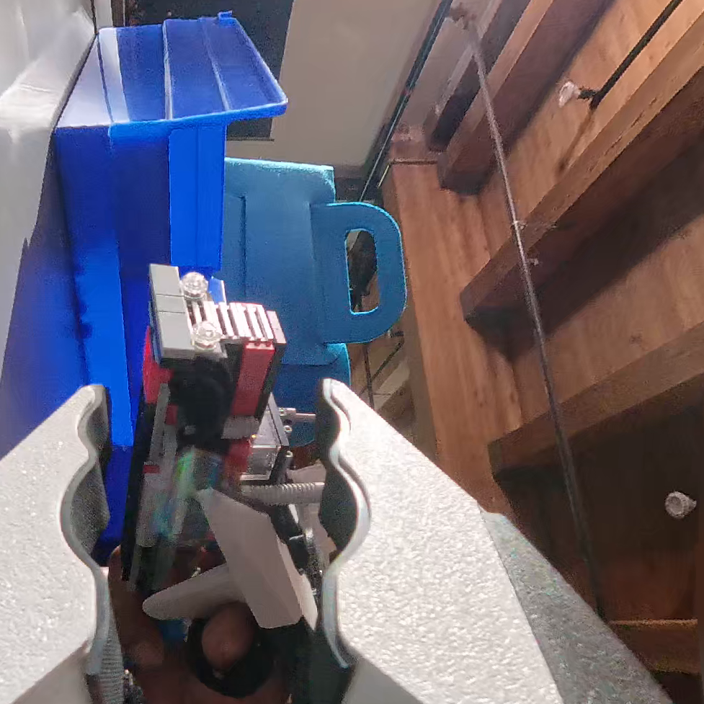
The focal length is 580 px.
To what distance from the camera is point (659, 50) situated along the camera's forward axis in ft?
12.397

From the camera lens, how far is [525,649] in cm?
7.3

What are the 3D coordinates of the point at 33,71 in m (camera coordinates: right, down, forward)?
(-0.122, -0.105, 0.218)

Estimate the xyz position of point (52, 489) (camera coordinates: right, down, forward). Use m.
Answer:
(-0.050, 0.023, 0.086)

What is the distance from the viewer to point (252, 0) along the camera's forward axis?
4.134m

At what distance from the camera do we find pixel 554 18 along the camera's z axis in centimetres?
419.6

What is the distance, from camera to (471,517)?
9.5 cm

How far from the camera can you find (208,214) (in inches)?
22.11

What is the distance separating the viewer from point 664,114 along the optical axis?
10.837ft

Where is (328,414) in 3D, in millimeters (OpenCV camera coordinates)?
(-6, 14, 126)

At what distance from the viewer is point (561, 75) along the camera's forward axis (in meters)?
4.500

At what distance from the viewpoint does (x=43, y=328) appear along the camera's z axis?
21.2cm
